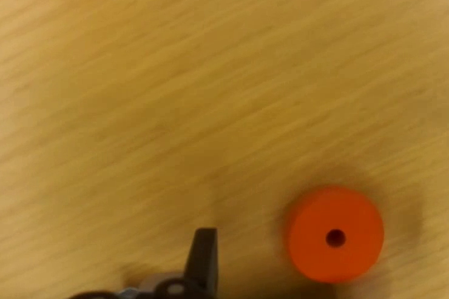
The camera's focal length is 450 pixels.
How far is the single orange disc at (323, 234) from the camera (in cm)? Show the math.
Actual size ≈ 3.8 cm
Opposite edges: (283, 234), (384, 234)
Size in pixels = 384 − 283 = 101 px
Distance = focal length × actual size ÷ size in pixels = 450 × 3.8 ÷ 101 = 16.9 cm
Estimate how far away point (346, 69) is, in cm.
15.6
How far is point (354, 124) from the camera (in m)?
0.162
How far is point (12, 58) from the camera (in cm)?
14.8
